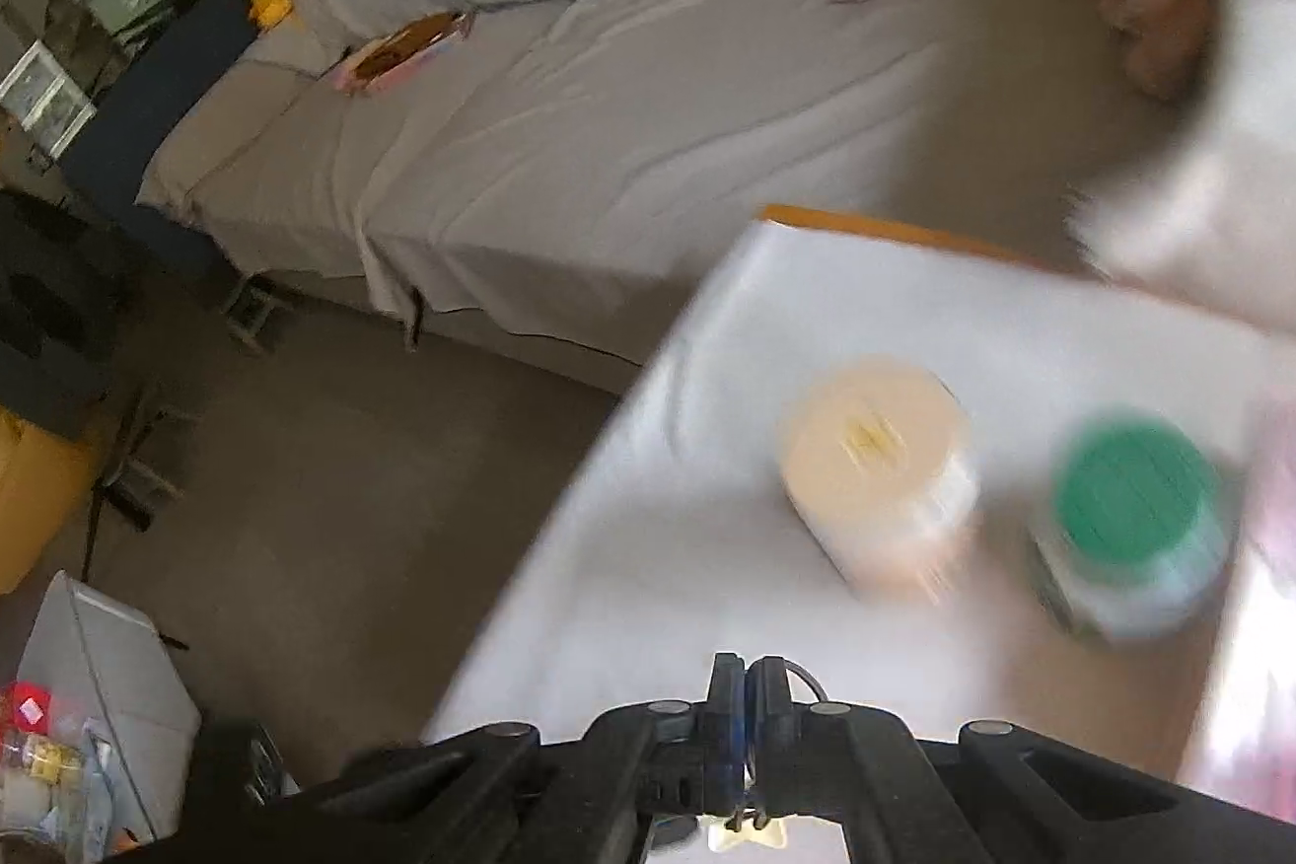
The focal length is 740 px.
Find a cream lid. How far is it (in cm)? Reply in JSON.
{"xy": [878, 468], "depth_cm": 27.0}
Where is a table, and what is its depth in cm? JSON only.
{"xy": [693, 445], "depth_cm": 42.8}
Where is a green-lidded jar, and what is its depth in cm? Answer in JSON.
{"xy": [1134, 523], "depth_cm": 24.5}
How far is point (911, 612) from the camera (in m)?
0.34
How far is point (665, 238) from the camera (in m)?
0.65
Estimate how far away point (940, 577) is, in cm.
32.9
